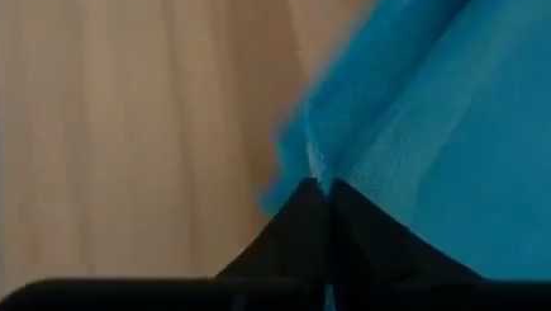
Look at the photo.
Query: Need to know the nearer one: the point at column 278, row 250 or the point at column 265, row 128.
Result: The point at column 278, row 250, it seems.
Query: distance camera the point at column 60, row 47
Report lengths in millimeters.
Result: That's 149 mm.
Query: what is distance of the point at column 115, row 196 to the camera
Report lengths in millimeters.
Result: The depth is 146 mm.
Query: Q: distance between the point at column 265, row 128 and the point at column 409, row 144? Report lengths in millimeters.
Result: Somewhere around 51 mm.
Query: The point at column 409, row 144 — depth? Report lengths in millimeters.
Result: 141 mm or so.
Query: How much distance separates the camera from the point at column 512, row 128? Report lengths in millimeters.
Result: I'd estimate 142 mm.
